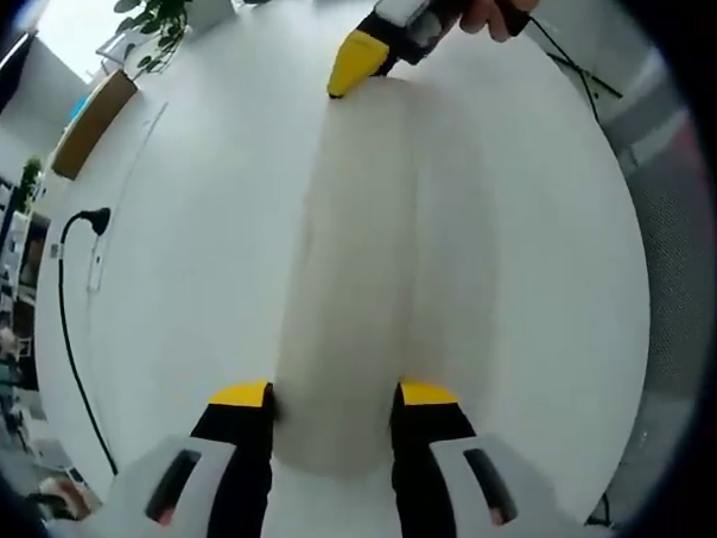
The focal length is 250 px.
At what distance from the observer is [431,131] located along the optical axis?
153 millimetres

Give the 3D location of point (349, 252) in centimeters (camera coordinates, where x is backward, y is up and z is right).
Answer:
(-11.7, 0.8, -0.4)

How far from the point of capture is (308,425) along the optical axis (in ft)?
0.310

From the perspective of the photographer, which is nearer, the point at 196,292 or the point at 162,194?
the point at 196,292

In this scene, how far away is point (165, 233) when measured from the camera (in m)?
0.166

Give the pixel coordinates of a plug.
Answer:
(97, 220)

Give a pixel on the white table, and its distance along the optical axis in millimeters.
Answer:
(209, 217), 161 millimeters

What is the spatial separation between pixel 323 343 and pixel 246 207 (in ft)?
0.360

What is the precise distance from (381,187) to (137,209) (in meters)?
0.250

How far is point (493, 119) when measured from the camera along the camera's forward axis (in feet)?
0.496

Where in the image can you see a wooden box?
(96,112)

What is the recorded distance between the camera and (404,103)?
0.139 metres

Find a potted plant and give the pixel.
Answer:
[166, 10]

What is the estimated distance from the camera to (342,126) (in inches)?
5.50

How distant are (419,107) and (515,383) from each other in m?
0.197

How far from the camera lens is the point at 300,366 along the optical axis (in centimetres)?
10.6

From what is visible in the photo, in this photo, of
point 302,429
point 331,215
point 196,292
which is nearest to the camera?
point 302,429

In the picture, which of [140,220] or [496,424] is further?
[140,220]

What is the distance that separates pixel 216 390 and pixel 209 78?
1.218 feet

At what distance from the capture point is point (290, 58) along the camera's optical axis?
20.3 cm

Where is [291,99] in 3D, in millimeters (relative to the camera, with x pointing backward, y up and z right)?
(-180, 150, -57)
